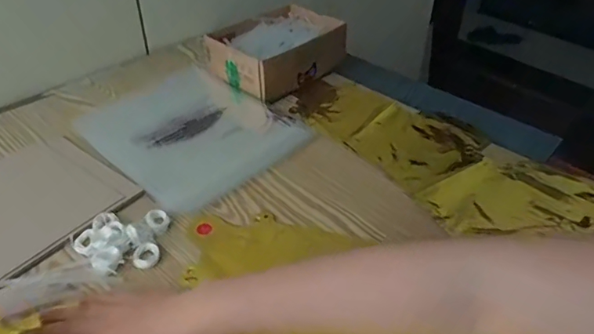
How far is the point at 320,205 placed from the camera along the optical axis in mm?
545

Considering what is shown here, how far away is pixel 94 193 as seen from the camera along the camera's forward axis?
55.1 cm

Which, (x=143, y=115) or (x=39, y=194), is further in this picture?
(x=143, y=115)

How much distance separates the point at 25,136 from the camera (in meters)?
0.633

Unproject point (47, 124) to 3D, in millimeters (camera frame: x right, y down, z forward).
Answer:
(-335, -57, 656)

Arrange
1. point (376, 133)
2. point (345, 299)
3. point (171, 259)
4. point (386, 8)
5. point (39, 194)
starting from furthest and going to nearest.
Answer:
point (386, 8)
point (376, 133)
point (39, 194)
point (171, 259)
point (345, 299)

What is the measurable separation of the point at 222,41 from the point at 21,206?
0.349m

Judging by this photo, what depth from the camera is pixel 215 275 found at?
46.5 cm

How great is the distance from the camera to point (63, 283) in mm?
449

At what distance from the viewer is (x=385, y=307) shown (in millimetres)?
326

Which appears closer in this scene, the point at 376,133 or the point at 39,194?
the point at 39,194

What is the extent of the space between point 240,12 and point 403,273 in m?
1.125

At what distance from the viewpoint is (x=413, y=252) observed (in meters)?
0.317

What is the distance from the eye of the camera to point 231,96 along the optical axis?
27.47 inches

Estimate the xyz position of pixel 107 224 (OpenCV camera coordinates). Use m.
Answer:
(-0.188, 0.057, 0.486)

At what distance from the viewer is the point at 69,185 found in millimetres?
561

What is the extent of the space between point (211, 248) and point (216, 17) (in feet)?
3.184

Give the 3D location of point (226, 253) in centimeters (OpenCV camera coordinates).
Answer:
(-7.0, 8.6, 48.7)

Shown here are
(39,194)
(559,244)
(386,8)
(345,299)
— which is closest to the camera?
(559,244)

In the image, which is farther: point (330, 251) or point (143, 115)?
point (143, 115)

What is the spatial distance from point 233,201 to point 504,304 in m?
0.322

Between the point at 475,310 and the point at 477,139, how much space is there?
1.360 feet

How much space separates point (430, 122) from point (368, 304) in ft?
1.362
